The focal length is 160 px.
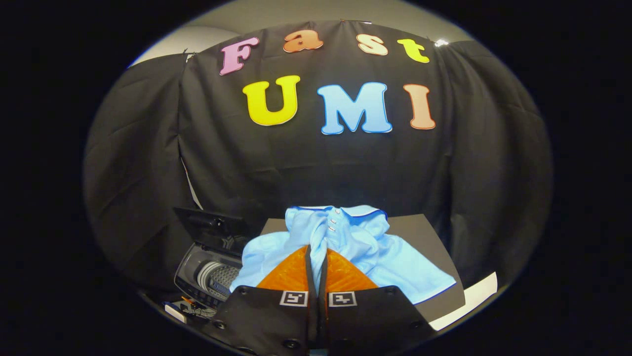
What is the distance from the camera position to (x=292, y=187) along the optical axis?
2.937ft

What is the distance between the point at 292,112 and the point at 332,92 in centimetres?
23.3

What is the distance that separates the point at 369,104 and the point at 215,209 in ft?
3.798

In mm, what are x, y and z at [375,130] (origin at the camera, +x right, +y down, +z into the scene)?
(262, -273, 701)

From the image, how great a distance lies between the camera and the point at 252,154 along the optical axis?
2.698 ft

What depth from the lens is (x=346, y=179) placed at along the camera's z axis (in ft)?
2.738

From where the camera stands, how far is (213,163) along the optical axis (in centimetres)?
78.1

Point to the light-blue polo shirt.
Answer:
[345, 247]

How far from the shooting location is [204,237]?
0.445 meters

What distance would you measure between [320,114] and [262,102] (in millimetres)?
327

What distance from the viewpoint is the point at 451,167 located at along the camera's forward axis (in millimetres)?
690

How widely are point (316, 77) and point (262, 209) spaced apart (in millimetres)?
921

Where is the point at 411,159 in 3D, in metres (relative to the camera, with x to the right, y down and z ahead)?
(0.480, -0.125, 0.734)

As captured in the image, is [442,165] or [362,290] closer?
[362,290]

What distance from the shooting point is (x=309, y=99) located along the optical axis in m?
0.687

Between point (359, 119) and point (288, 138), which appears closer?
point (359, 119)

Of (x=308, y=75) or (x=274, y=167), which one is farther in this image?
(x=274, y=167)

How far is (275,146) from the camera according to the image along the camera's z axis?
816 mm
